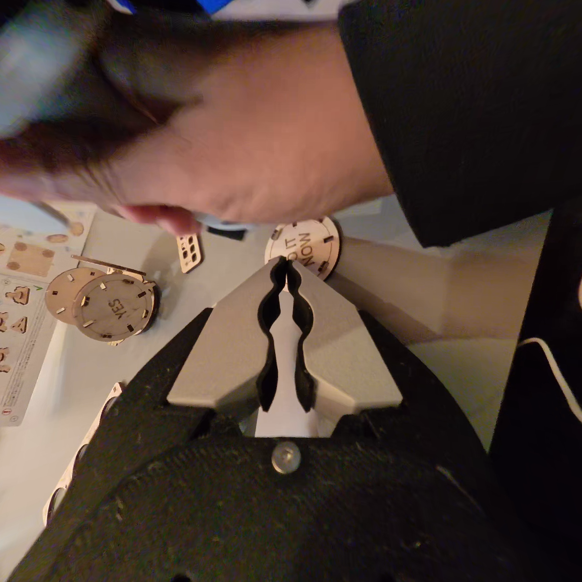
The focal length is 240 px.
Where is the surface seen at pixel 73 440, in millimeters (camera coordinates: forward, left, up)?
(261, 232, -160)

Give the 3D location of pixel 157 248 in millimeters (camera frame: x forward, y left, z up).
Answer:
(246, 135, 43)

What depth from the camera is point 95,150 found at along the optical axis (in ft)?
0.226

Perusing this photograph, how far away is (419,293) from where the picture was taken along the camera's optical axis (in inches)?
4.54

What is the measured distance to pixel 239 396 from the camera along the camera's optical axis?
0.218ft

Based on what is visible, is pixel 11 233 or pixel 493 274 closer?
pixel 493 274

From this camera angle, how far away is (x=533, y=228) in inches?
3.85

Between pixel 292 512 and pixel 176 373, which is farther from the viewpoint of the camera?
pixel 176 373

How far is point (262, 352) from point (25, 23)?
8.0cm

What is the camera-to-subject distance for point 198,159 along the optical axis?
66 mm

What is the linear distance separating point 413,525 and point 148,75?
112 mm

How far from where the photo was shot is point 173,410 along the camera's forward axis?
0.063 meters

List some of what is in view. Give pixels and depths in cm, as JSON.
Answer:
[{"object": "wooden disc", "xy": [310, 249], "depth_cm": 14.7}, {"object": "worktop", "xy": [456, 362], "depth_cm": 10.3}]

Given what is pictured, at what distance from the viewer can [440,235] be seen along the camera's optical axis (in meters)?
0.069

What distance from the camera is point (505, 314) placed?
9.8 centimetres

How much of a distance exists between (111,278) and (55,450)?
250mm

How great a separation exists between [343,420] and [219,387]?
0.034m

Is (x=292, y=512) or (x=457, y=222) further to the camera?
(x=457, y=222)
